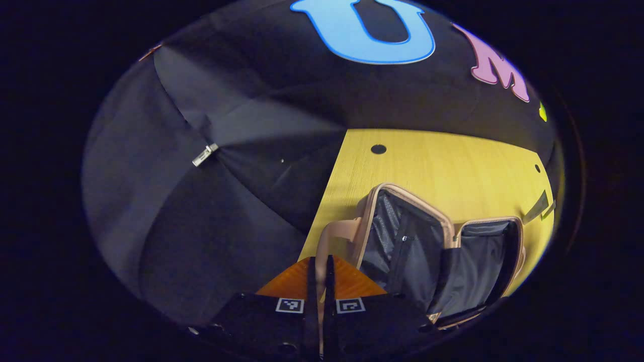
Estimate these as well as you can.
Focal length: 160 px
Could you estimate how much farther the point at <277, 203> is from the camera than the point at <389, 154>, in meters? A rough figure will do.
0.11 m.
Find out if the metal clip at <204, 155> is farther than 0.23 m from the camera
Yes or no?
Yes.
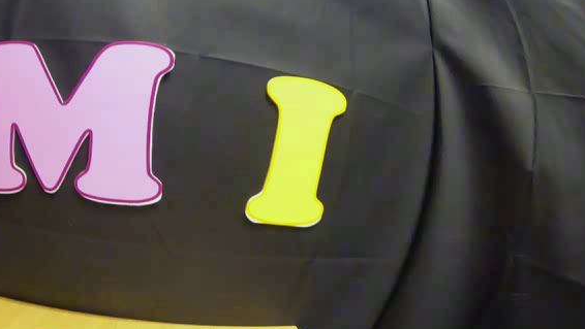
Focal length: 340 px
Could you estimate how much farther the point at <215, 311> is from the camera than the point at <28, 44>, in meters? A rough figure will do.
0.23 m.
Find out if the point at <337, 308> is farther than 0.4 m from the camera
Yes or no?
Yes.
